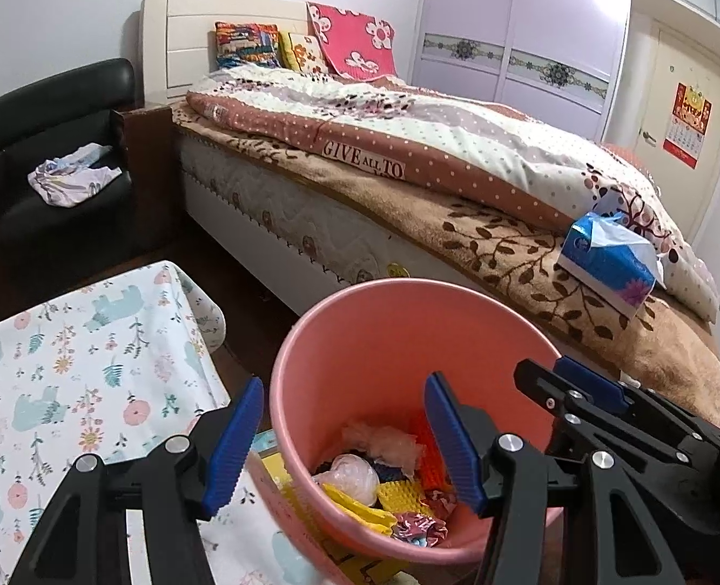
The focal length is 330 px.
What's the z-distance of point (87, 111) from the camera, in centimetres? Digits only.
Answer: 92.9
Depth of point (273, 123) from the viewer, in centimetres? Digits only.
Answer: 69.1
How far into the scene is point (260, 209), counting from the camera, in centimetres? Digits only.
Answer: 76.0
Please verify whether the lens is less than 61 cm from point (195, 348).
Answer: Yes.
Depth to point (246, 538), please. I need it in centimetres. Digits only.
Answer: 13.7
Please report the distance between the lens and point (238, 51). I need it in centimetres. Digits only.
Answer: 126.7
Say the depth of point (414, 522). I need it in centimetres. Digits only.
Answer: 25.4
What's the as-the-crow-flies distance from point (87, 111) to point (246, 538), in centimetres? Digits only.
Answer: 167.4
